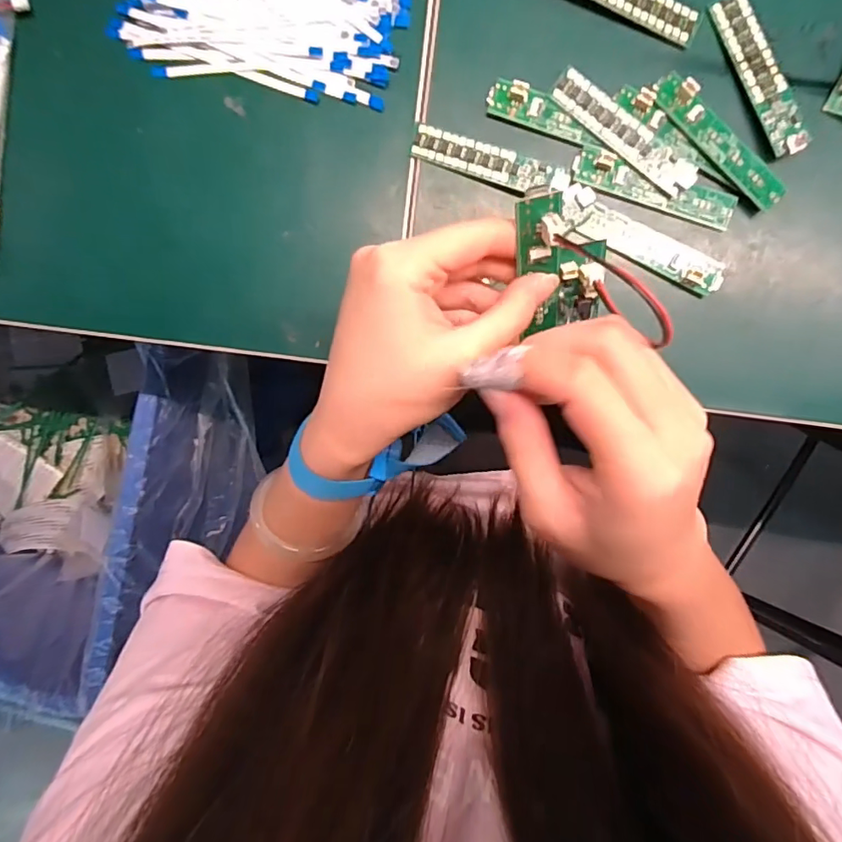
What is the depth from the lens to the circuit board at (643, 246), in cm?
26.9
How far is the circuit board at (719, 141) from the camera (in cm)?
26.0
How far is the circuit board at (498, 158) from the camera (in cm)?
26.9
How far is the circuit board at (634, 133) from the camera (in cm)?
26.3
